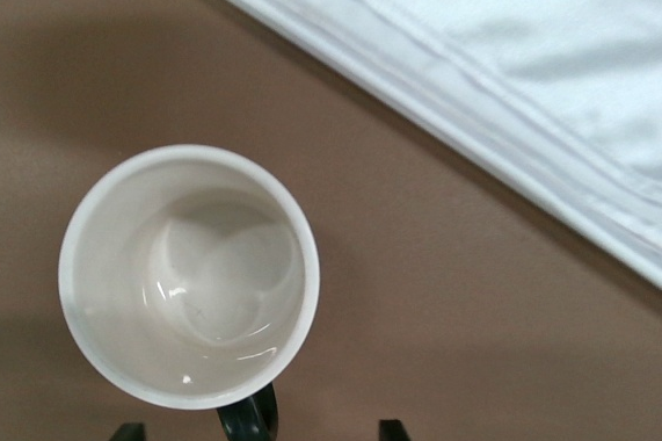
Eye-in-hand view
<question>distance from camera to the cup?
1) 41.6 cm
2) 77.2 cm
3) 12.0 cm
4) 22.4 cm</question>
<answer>4</answer>
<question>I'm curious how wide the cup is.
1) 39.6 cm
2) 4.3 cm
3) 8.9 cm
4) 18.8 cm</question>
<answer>3</answer>
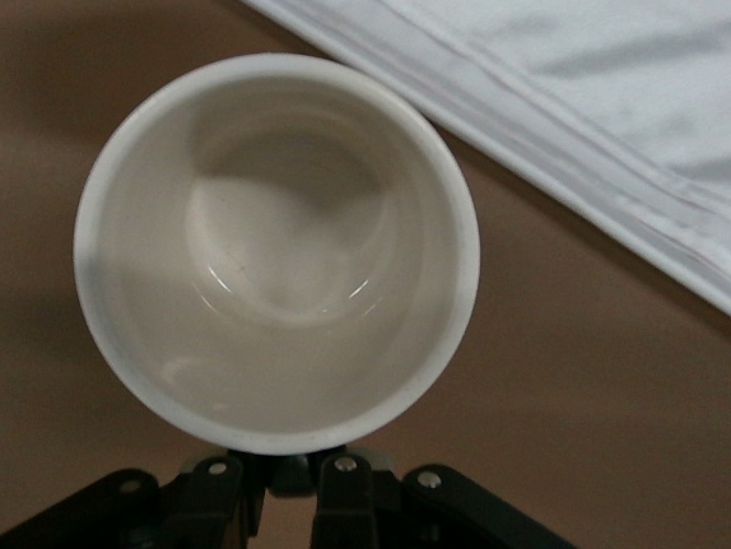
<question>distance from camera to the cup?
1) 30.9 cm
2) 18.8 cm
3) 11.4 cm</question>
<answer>2</answer>
